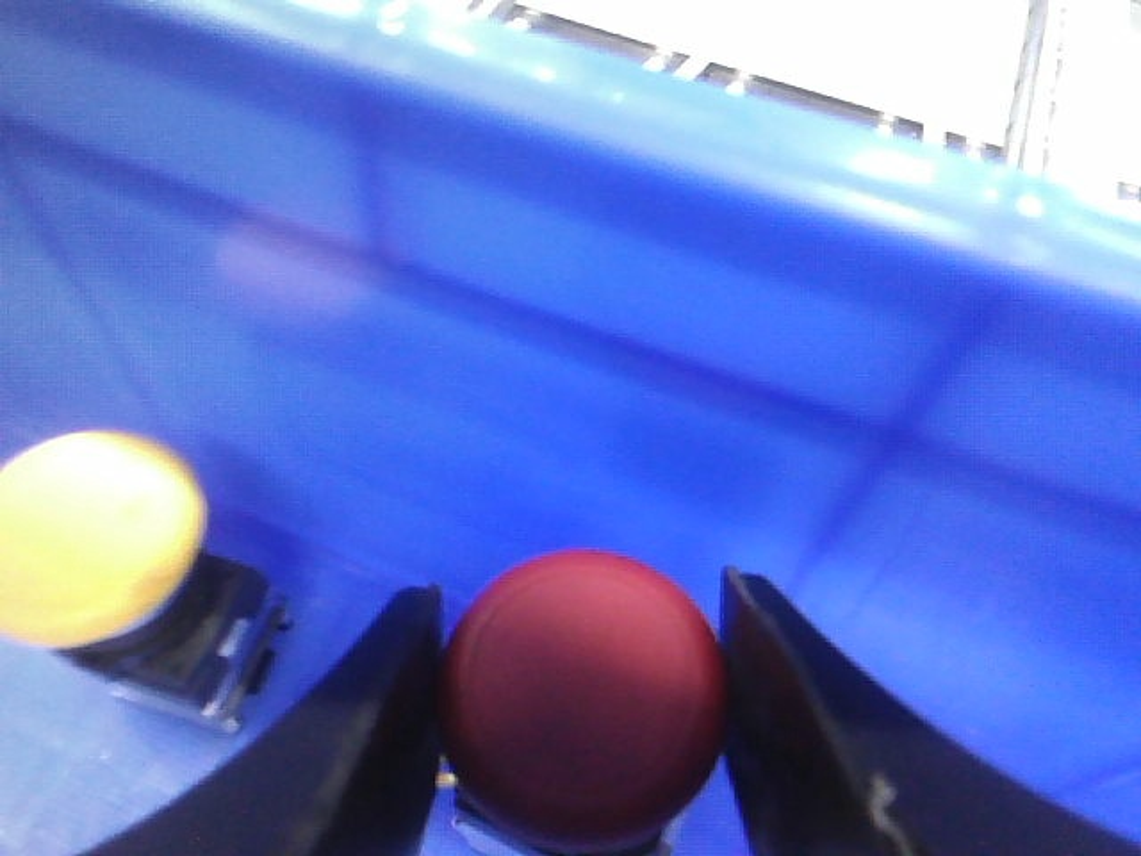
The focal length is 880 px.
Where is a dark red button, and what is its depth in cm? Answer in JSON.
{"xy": [583, 705], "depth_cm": 9.5}
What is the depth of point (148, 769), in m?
0.20
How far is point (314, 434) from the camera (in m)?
0.17
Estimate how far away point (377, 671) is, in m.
0.09
